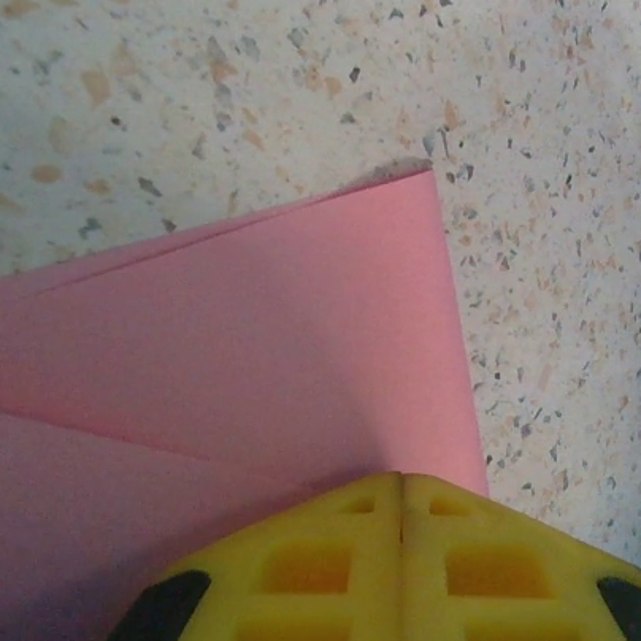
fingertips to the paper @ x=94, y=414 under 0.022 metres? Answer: nope
